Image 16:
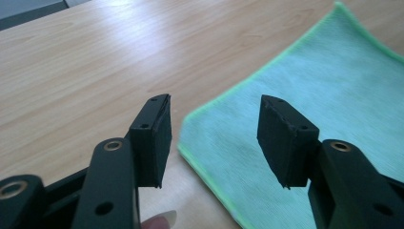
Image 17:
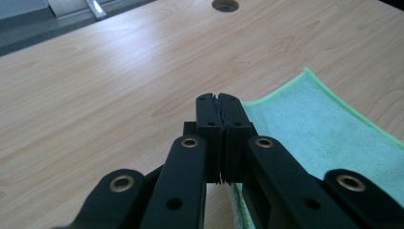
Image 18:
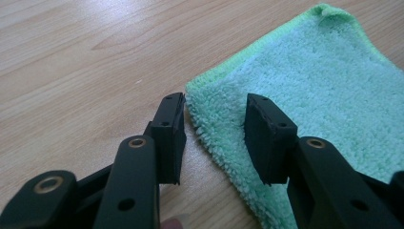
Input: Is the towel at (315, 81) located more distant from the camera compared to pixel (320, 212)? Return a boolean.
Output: true
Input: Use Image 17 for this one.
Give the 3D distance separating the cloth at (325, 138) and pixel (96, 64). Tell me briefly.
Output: ~30.4 cm
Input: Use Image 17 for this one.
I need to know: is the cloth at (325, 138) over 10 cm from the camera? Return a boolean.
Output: true
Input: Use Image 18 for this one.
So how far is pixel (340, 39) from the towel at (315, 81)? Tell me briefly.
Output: That's roughly 3.6 cm.
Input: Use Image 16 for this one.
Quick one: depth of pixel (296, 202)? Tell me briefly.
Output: I'd say 15.5 cm.
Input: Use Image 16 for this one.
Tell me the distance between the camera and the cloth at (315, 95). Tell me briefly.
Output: Estimated at 20.7 cm.
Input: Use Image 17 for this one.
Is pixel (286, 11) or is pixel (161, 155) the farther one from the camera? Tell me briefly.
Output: Pixel (286, 11), it's more distant.
